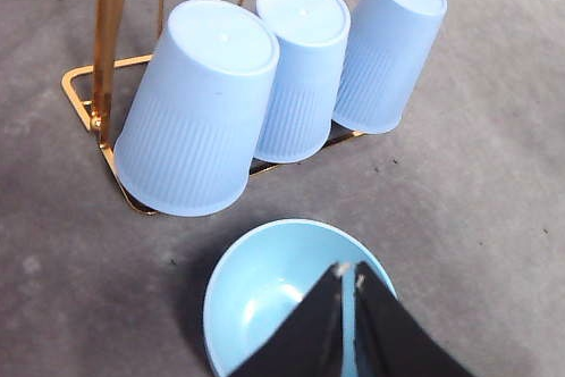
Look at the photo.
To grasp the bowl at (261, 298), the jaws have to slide left.
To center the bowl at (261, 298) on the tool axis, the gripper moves 0.058m to the left and 0.133m down.
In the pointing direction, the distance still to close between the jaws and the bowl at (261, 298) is 0.177m.
